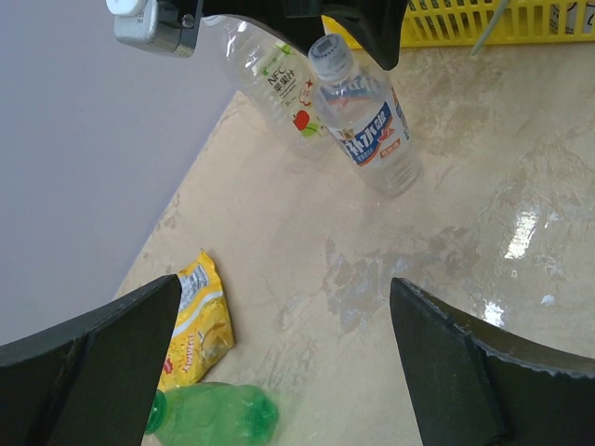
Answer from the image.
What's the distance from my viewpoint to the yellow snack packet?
It's about 44.0 cm away.

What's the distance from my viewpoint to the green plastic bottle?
It's roughly 30.1 cm from the lens.

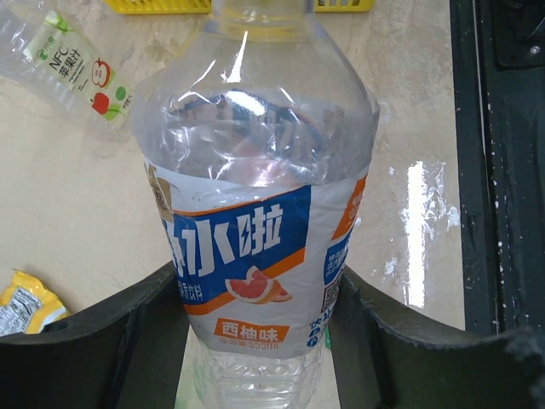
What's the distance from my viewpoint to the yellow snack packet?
It's about 39.7 cm away.

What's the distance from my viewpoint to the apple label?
It's roughly 31.8 cm from the lens.

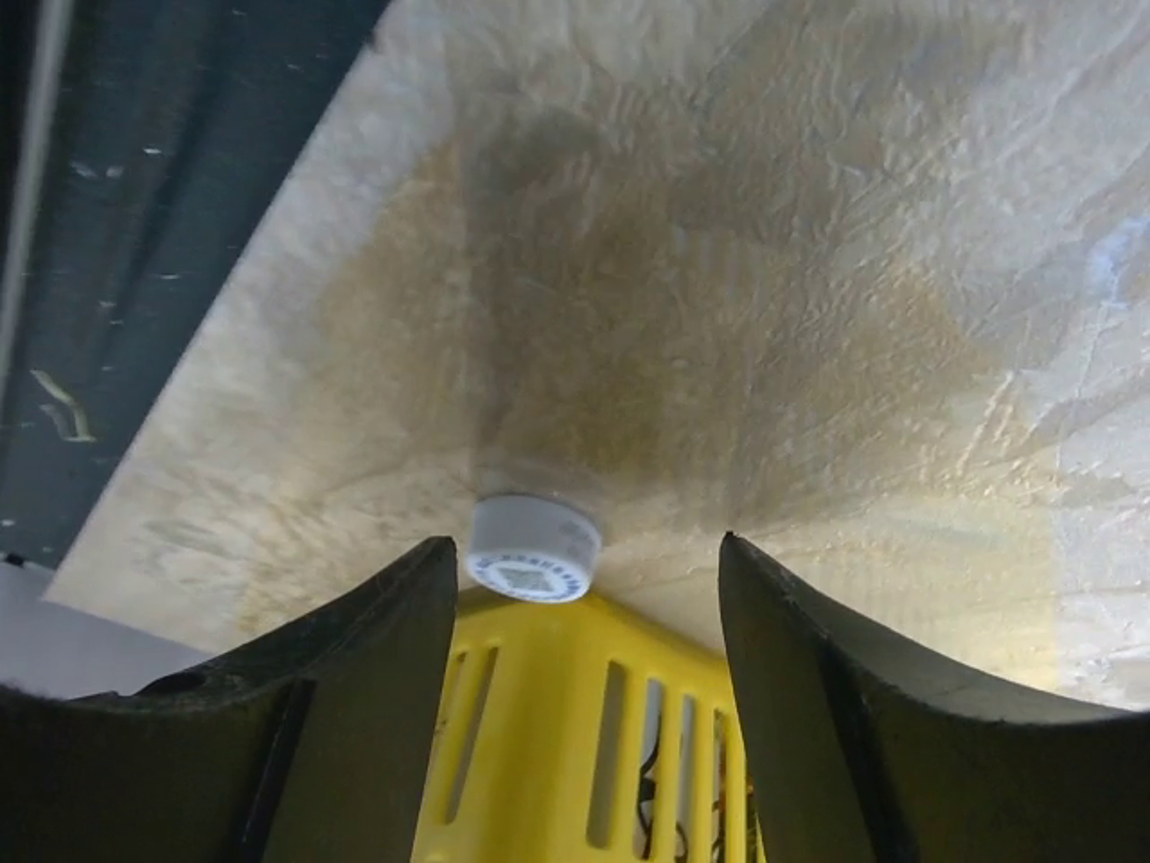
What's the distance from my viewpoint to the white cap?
It's about 15.1 cm away.

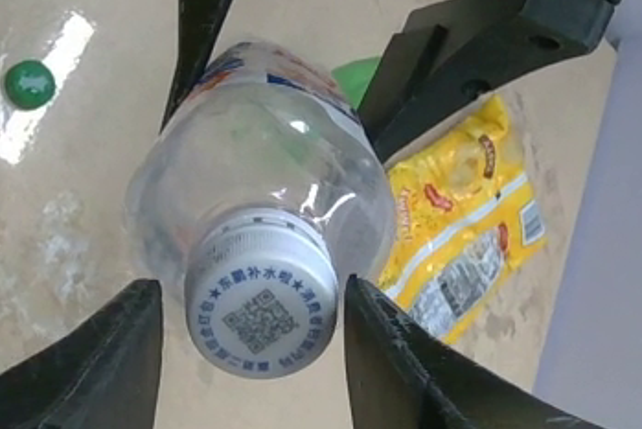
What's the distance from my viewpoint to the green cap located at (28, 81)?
It's about 44.9 cm away.

